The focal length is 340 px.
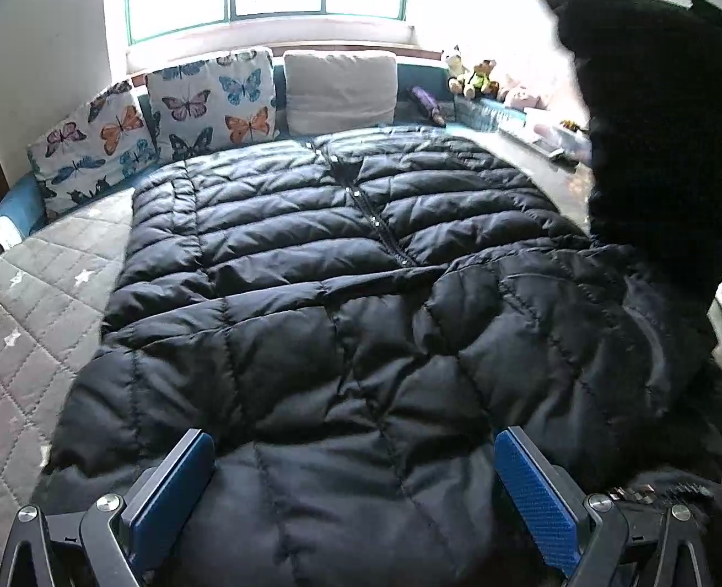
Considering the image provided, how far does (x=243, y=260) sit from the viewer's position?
0.266 m

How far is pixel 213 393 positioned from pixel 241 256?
0.145 meters

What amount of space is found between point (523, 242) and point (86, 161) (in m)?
2.312

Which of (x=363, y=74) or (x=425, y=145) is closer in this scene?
(x=425, y=145)

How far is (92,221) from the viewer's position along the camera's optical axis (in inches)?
16.05

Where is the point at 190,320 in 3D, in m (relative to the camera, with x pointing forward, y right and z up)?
(0.191, -0.106, -0.015)

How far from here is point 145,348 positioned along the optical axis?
0.551 ft

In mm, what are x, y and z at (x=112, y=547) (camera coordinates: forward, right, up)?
(42, -55, -54)

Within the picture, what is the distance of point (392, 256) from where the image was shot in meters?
0.297

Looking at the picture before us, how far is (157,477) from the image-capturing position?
7.8 cm

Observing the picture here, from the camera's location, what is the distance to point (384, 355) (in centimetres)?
18.4

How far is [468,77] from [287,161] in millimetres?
2454

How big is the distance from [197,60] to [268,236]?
2.134 meters

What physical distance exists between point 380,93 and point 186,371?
2.497 meters

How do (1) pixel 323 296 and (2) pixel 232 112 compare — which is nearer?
(1) pixel 323 296

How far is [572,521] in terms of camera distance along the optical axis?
0.189 feet

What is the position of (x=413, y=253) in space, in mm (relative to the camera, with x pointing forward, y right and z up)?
(311, 49, 38)

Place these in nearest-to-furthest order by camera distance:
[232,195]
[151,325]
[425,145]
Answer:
[151,325], [232,195], [425,145]

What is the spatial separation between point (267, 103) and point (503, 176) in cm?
202.7

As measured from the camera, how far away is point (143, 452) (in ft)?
0.420

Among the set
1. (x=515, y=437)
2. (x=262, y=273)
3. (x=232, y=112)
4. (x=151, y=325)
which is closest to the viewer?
(x=515, y=437)

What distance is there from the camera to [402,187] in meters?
0.384

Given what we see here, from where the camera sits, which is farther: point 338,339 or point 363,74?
point 363,74
